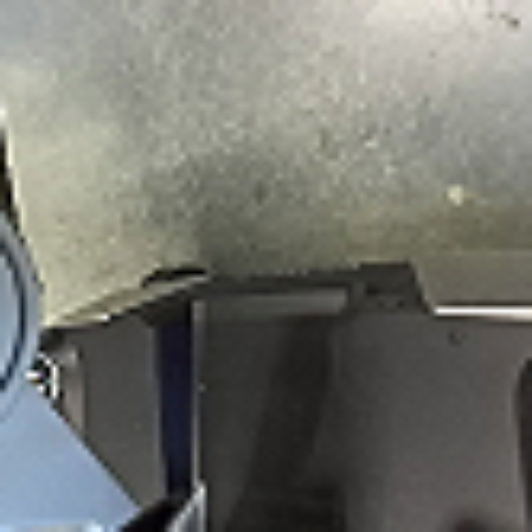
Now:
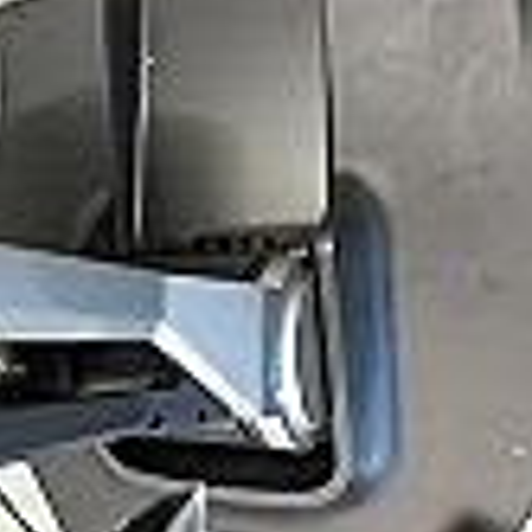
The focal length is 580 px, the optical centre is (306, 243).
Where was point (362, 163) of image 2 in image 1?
out of view
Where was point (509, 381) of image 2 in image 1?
out of view
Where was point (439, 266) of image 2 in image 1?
out of view
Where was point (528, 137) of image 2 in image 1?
out of view
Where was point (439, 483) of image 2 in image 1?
out of view
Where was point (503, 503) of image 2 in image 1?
out of view
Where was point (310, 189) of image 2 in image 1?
out of view
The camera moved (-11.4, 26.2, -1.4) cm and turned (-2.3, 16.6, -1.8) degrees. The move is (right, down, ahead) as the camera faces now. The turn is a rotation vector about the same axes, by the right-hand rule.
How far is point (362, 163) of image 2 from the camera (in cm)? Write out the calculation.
Match in image 1: out of view, so can't triangulate
Depth by eye ≈ 38.4 cm
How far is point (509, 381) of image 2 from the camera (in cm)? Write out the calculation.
Match in image 1: out of view, so can't triangulate
Depth by eye ≈ 35.1 cm
